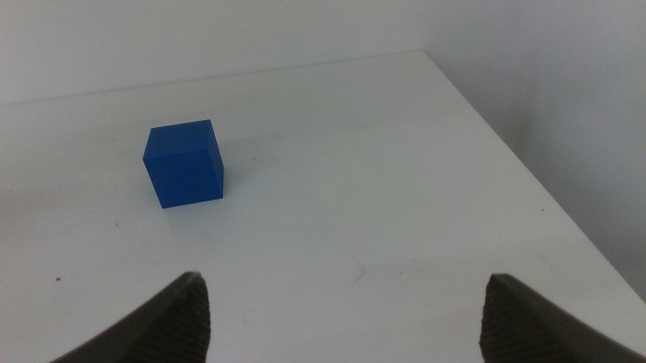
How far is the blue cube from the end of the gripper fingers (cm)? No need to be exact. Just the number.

27

